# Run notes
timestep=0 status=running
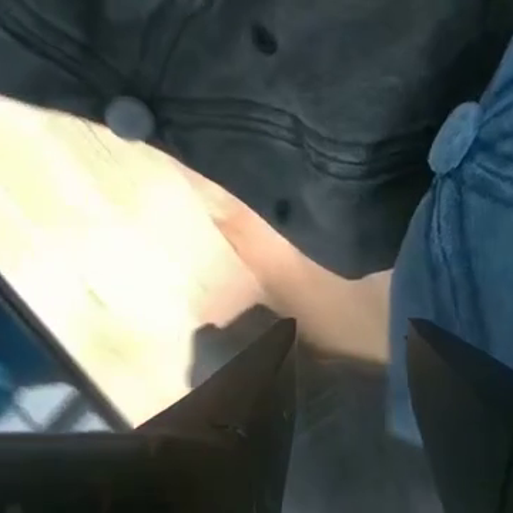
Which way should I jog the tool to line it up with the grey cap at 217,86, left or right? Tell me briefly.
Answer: Left, I think.
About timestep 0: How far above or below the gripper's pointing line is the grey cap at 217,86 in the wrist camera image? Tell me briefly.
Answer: 56mm up in the wrist view.
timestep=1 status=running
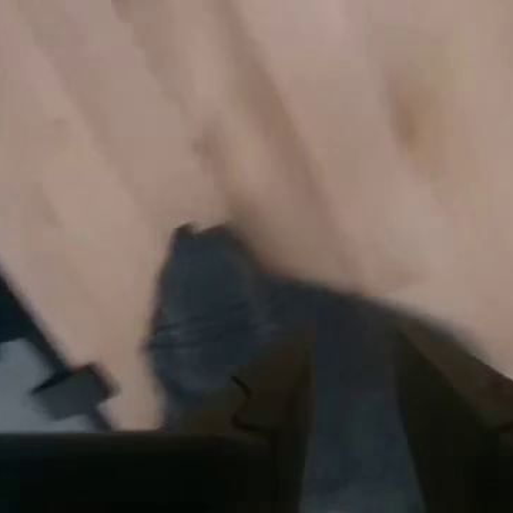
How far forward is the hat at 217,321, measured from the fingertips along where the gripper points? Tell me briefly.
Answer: 93mm.
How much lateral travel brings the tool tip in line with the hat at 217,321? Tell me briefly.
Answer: Close to 55mm left.
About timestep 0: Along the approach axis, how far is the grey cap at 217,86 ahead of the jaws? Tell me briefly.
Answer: The grey cap at 217,86: 79mm.
